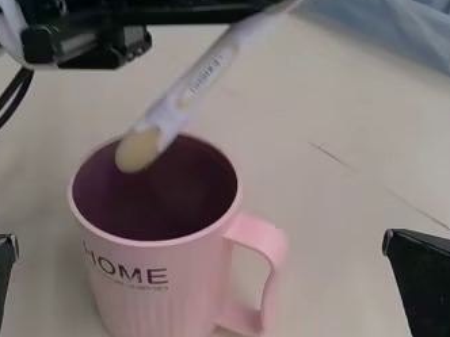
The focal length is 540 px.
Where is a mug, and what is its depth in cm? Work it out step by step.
Position in the image: (168, 302)
Edges: (85, 263), (257, 219)
Apparent span = sqrt((257 - 85)^2 + (263 - 219)^2) = 178 px
True span ≈ 8.3 cm
Distance from the camera = focal length * true span / apparent span = 540 * 8.3 / 178 = 25.2 cm
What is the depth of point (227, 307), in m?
0.304
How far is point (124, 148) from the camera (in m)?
0.242
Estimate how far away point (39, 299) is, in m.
0.322
